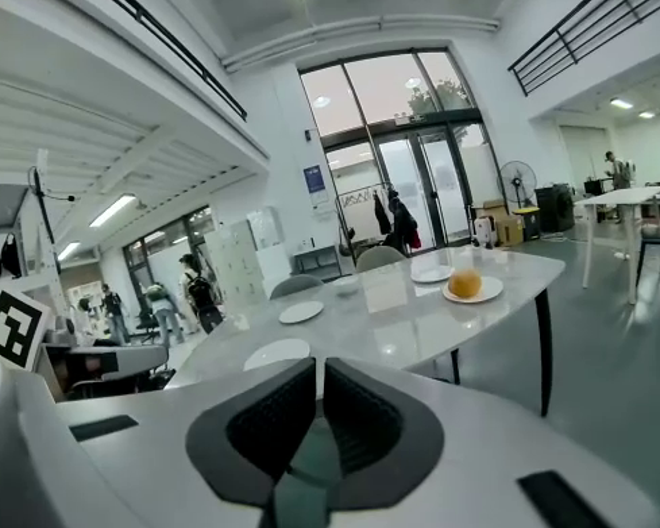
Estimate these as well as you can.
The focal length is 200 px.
Prompt: What's the distance from my viewpoint to the spot at 335,97? Measure in feet. Just the number.
Response: 11.2

Prompt: Compare the depth of the bun plate at 489,291 and the spot at 459,241. Which is farther?
Response: spot at 459,241

Prompt: In this image, which is closer: the spot at 231,145 or the spot at 249,119?
Response: spot at 231,145

Prompt: From where this photo was taken, how far away is the spot at 328,147? Measure in feet. Just the number.
Response: 11.7

Prompt: Estimate depth: the spot at 266,145. Measure in feet. Just the number.
Response: 11.0

Prompt: Looking at this photo, what's the depth of the spot at 374,138? Measure in feet. Just the number.
Response: 11.6

Prompt: What's the spatial distance between the spot at 335,97 and the bun plate at 489,291? Measure in feet. Just the number.
Response: 14.9

